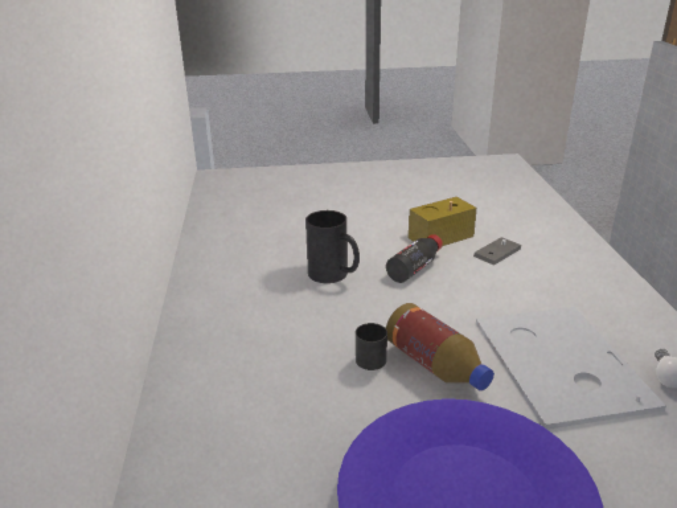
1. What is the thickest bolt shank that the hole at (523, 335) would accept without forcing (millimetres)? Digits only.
36
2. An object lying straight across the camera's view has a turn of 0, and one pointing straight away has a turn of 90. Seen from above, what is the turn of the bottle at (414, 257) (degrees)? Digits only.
52
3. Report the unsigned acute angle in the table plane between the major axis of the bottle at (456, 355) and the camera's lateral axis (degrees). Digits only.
53
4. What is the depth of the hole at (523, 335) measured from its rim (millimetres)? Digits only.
3
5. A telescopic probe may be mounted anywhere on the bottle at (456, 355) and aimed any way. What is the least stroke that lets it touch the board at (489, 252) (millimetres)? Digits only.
241
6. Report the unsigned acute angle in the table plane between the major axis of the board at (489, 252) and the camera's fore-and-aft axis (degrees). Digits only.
48
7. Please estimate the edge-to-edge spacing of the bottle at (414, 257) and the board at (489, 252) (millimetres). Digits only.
56
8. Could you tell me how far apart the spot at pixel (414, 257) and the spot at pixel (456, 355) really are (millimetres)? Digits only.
271
